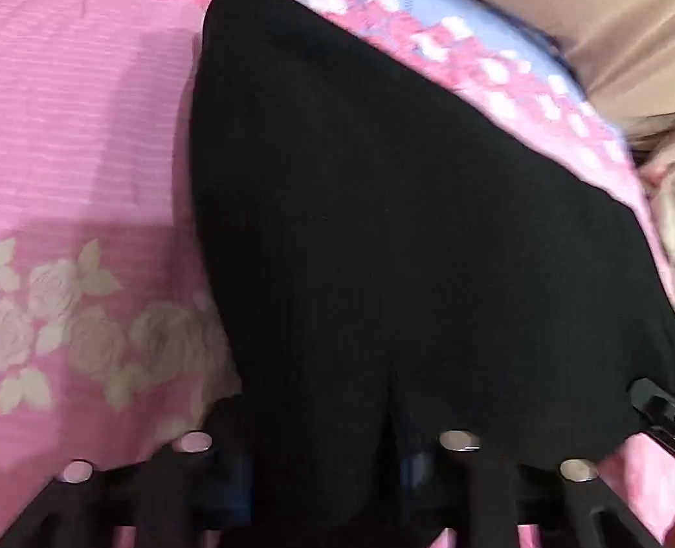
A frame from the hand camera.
> I want to know how far the pants at [393, 234] is from the camera.
14.4 cm
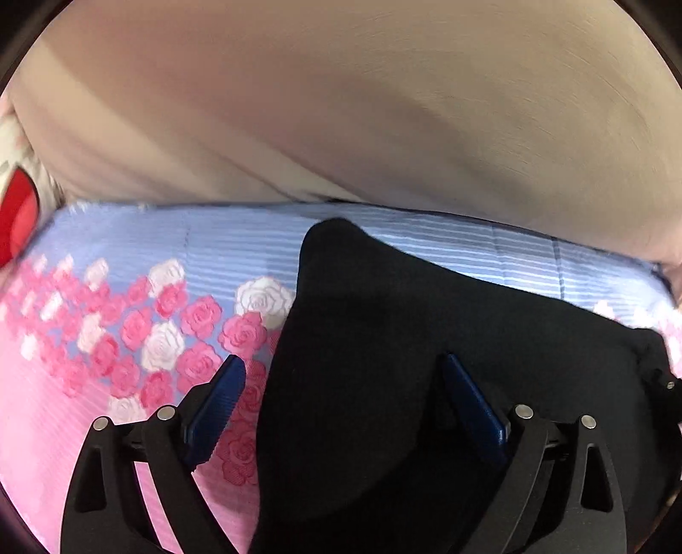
> I want to know how far the rose-patterned sheet at [127, 307] is from the camera.
16.3 cm
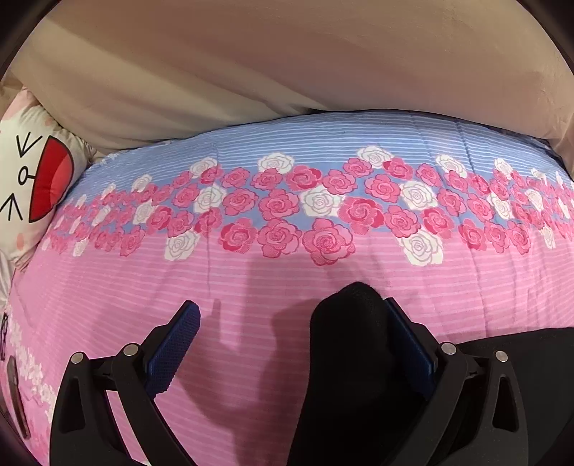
> I want to know how far the beige fabric backdrop at [287, 72] is from the camera.
18.9 cm
